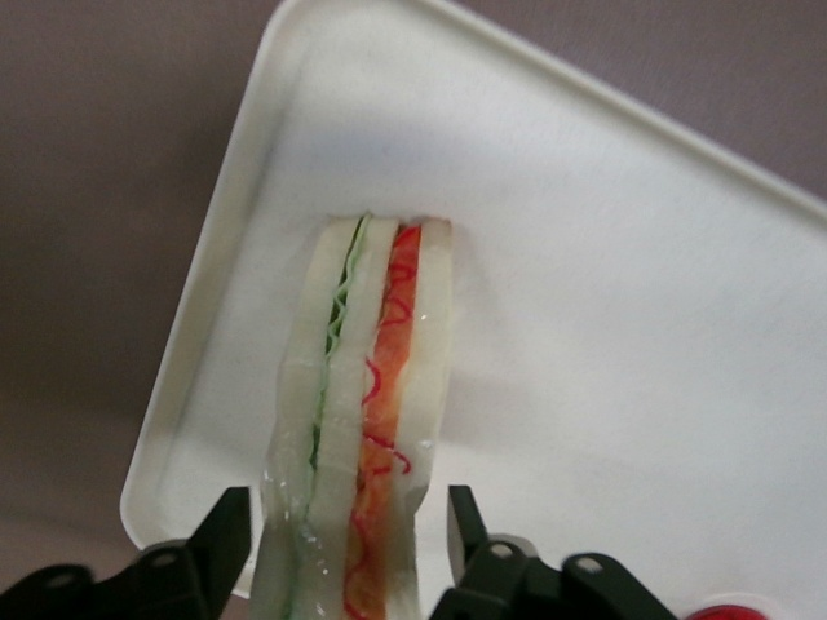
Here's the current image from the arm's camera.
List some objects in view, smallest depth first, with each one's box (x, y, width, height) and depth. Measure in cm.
wrapped sandwich: [251, 214, 200, 406]; 14.9 cm
white tray: [121, 0, 706, 620]; 20.5 cm

